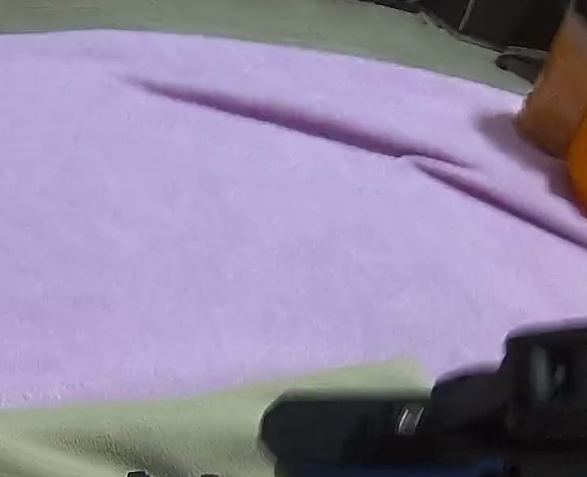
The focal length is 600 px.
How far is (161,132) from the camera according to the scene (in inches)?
13.94

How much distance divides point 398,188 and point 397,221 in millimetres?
38

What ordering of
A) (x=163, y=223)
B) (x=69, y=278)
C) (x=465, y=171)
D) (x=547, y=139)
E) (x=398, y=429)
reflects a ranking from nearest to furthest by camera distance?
(x=398, y=429) → (x=69, y=278) → (x=163, y=223) → (x=465, y=171) → (x=547, y=139)

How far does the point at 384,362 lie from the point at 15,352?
0.14 m

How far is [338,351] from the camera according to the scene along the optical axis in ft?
0.78

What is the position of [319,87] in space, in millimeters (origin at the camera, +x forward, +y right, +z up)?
(467, 24, 121)

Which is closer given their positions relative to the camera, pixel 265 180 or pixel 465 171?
pixel 265 180

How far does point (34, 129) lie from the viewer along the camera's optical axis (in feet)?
1.06

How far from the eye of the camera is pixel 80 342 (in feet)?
0.69

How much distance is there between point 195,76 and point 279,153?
110 mm

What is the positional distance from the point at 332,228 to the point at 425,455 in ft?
0.64

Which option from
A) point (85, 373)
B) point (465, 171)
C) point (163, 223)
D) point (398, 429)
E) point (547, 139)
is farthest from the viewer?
point (547, 139)

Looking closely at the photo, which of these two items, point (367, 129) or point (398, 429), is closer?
point (398, 429)

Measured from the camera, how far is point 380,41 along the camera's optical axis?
215.3cm

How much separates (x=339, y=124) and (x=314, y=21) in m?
1.90

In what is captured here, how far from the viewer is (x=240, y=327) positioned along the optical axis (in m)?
0.24

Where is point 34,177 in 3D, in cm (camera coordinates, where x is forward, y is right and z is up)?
(28.6, -13.1, 3.5)

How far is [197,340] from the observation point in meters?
0.22

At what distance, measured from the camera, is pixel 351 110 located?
1.454ft

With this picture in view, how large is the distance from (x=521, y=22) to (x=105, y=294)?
2341 millimetres

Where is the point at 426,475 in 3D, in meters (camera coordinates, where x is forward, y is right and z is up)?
(0.134, 0.034, -0.056)

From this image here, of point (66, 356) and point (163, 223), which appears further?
point (163, 223)

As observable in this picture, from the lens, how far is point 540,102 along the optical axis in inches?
19.59
